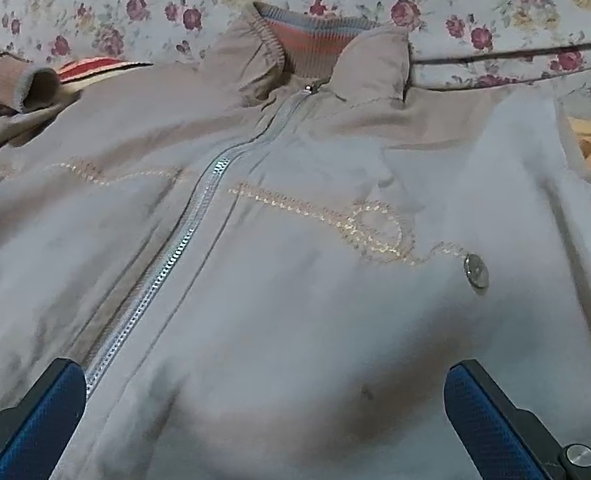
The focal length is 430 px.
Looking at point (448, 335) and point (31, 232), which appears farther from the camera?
point (31, 232)

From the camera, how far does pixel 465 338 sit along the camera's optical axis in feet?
0.489

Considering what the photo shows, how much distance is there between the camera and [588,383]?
0.410 ft

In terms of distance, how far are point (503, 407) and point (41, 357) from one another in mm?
155

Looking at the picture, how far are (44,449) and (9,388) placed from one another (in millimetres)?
68

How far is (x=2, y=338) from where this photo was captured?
0.145 metres

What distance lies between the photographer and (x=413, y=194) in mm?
213

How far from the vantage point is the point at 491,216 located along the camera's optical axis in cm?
18.0

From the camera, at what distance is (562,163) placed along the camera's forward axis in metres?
0.184

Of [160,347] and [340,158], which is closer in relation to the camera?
[160,347]

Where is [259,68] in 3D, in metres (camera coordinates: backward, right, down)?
(-0.316, -0.026, -0.135)

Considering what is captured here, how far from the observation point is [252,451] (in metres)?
0.125

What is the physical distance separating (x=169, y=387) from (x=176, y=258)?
0.227 feet

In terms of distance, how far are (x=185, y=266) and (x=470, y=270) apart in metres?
0.125

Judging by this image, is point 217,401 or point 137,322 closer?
point 217,401

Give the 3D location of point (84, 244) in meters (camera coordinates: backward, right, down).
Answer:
(-0.190, -0.102, 0.002)

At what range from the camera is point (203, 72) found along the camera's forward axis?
0.323 metres

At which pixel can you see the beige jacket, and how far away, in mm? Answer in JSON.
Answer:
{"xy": [290, 250], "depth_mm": 193}
